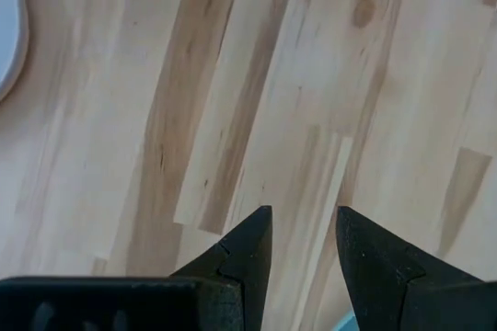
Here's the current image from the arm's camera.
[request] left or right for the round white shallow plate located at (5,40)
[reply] From what I can see, left.
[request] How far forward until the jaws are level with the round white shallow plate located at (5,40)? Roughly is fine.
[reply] Looks like 17 centimeters.
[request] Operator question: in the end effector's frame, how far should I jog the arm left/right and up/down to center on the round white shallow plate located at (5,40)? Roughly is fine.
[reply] Move 24 centimeters left and 7 centimeters up.
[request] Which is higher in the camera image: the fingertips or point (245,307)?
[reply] In the camera image, the fingertips appear higher than point (245,307).
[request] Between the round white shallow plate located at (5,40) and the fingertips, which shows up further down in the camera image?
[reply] The fingertips are further down in the camera image.
